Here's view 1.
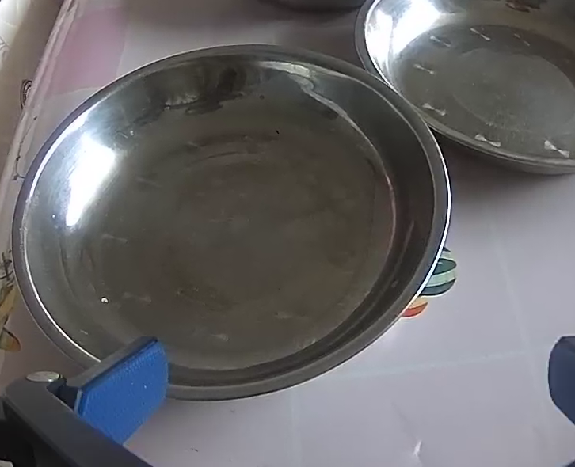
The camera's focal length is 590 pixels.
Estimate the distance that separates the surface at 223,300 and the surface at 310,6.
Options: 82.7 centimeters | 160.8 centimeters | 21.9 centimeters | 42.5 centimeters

21.9 centimeters

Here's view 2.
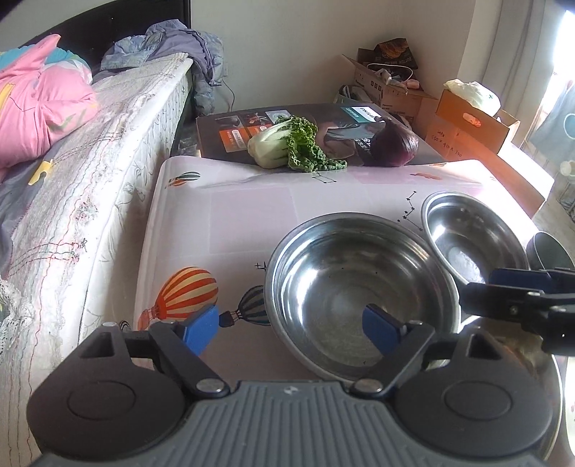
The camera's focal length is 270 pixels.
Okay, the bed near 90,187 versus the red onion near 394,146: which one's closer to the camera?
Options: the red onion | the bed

the bed

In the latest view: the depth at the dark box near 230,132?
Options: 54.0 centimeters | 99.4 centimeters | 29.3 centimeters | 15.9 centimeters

54.0 centimeters

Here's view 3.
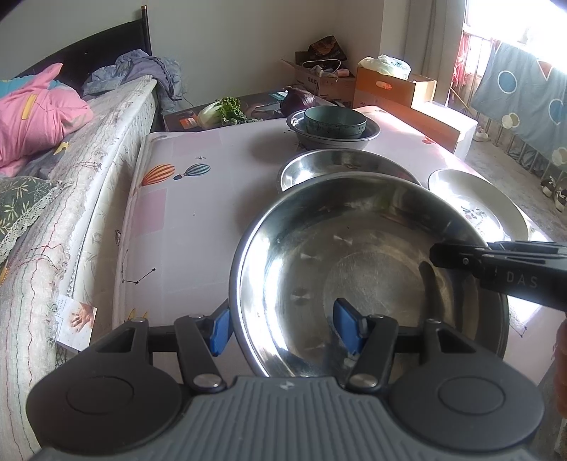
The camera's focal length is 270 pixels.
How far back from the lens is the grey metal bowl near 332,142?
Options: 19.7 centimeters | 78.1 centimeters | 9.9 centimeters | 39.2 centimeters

39.2 centimeters

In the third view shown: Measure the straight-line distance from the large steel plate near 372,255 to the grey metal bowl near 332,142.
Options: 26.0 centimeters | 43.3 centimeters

26.0 centimeters

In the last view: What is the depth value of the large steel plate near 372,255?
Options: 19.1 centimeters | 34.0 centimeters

19.1 centimeters

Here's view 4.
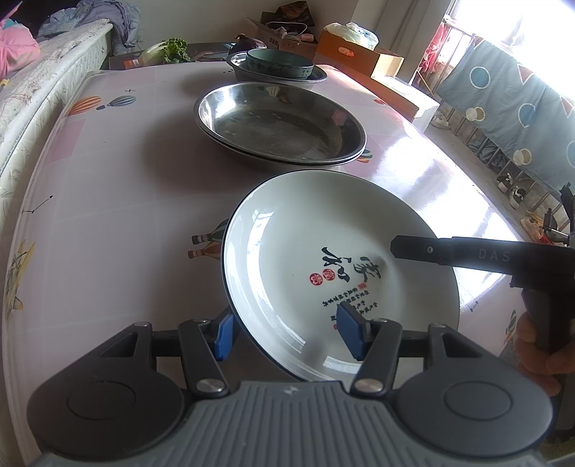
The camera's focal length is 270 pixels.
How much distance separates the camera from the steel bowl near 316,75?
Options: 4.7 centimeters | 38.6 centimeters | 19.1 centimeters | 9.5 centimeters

38.6 centimeters

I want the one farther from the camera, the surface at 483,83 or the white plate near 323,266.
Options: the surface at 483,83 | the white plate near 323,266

the surface at 483,83

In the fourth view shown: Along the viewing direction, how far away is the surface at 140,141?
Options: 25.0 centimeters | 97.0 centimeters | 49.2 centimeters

25.0 centimeters

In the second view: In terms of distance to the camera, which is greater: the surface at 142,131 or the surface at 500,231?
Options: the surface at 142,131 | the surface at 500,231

the surface at 142,131

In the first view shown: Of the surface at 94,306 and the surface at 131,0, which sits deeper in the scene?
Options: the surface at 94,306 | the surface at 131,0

the surface at 131,0

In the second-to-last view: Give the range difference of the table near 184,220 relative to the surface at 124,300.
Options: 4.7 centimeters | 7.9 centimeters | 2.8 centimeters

7.9 centimeters

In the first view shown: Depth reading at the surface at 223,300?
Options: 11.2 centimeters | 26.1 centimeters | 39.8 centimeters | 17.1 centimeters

26.1 centimeters

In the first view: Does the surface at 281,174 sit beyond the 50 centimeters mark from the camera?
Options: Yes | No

No

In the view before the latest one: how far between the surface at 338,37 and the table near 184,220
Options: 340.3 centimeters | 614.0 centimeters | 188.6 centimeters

188.6 centimeters

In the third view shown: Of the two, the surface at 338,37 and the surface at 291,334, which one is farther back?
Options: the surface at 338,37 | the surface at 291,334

the surface at 338,37

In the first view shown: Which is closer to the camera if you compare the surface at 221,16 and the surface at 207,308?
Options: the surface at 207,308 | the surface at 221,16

the surface at 207,308

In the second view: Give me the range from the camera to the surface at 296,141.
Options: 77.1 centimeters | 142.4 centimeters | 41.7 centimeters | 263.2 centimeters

41.7 centimeters

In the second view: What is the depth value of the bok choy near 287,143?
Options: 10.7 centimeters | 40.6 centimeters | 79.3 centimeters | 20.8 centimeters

40.6 centimeters

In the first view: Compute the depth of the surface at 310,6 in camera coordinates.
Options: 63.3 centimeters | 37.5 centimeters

37.5 centimeters

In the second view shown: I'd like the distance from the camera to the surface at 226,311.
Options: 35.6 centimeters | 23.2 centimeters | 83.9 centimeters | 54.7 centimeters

23.2 centimeters

